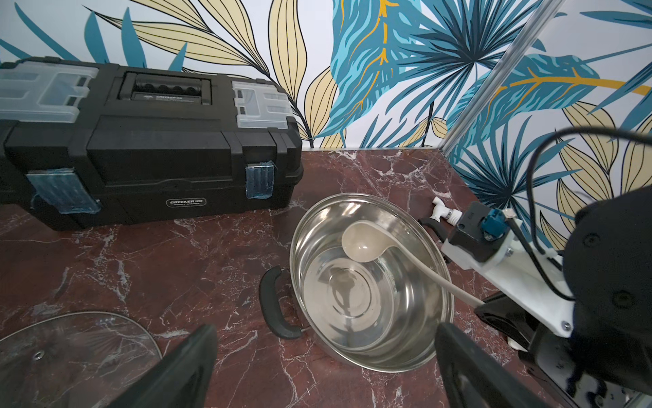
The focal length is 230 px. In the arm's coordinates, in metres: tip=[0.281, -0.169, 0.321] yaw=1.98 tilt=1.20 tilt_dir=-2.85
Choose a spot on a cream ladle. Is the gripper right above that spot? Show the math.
Cream ladle: at (367, 240)
Where the gripper would land: (262, 389)
Error right in the picture ~ 0.133 m
Error up in the picture ~ 0.181 m
Picture right, in the arm's axes = (cos(yaw), sin(yaw)) = (cos(1.98), sin(1.98)) = (-0.398, 0.917)
Picture up, in the arm's axes = (-sin(yaw), cos(yaw)) = (-0.917, -0.398)
Move = error right * picture right + error up * picture up = 0.133 * (-0.398, 0.917) + 0.181 * (-0.917, -0.398) = (-0.219, 0.050) m
Target = tip + move = (0.281, -0.169) + (-0.219, 0.050) = (0.062, -0.119) m
Length of the move = sqrt((-0.219)**2 + 0.050**2) = 0.225 m
Lined up (within 0.02 m)? 0.225 >= 0.02, so no
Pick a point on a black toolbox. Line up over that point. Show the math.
Black toolbox: at (127, 145)
Where the gripper would land: (262, 389)
Error right in the picture ~ -0.226 m
Error up in the picture ~ 0.226 m
Picture right, in the arm's axes = (cos(yaw), sin(yaw)) = (cos(1.98), sin(1.98)) = (-0.398, 0.917)
Picture up, in the arm's axes = (-sin(yaw), cos(yaw)) = (-0.917, -0.398)
Move = error right * picture right + error up * picture up = -0.226 * (-0.398, 0.917) + 0.226 * (-0.917, -0.398) = (-0.117, -0.297) m
Target = tip + move = (0.281, -0.169) + (-0.117, -0.297) = (0.164, -0.466) m
Length of the move = sqrt((-0.117)**2 + (-0.297)**2) = 0.319 m
Lined up already (within 0.02 m)? 0.319 >= 0.02, so no
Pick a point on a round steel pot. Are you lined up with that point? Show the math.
Round steel pot: at (374, 308)
Where the gripper would land: (262, 389)
Error right in the picture ~ 0.186 m
Error up in the picture ~ 0.115 m
Picture right, in the arm's axes = (cos(yaw), sin(yaw)) = (cos(1.98), sin(1.98)) = (-0.398, 0.917)
Picture up, in the arm's axes = (-sin(yaw), cos(yaw)) = (-0.917, -0.398)
Move = error right * picture right + error up * picture up = 0.186 * (-0.398, 0.917) + 0.115 * (-0.917, -0.398) = (-0.179, 0.125) m
Target = tip + move = (0.281, -0.169) + (-0.179, 0.125) = (0.102, -0.044) m
Length of the move = sqrt((-0.179)**2 + 0.125**2) = 0.218 m
Lined up (within 0.02 m)? 0.218 >= 0.02, so no
